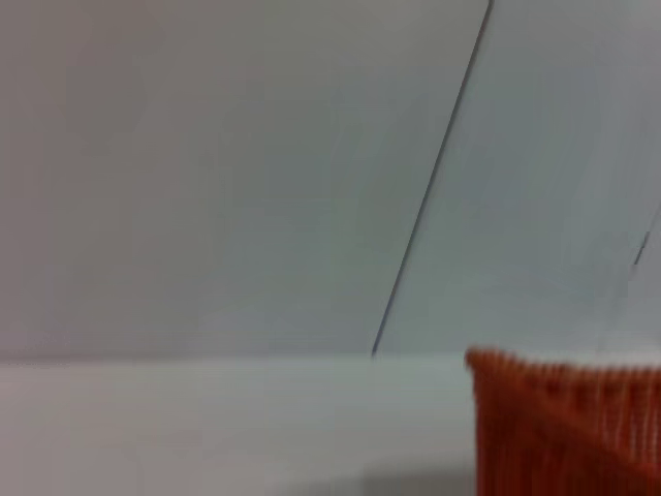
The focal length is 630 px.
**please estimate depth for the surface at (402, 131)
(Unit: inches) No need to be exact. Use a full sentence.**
The surface at (402, 131) appears at a camera distance of 19 in.

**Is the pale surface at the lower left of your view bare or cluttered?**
The pale surface at the lower left is bare.

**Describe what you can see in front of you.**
Most of the view is a plain, pale grey background crossed by a thin dark slanted line, with a lighter surface below it. A reddish-orange object with a ribbed texture is partly visible in the lower right corner, and the picture is somewhat blurry.

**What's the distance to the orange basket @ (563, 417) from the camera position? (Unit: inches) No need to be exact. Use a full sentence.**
The image puts the orange basket @ (563, 417) at a depth of 11 in.

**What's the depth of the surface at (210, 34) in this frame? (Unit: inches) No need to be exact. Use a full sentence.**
The surface at (210, 34) appears at a camera distance of 15 in.

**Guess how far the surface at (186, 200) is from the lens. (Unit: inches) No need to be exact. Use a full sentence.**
Relative to the camera, the surface at (186, 200) sits at a depth of 17 in.

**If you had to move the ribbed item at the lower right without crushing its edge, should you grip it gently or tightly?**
Gently

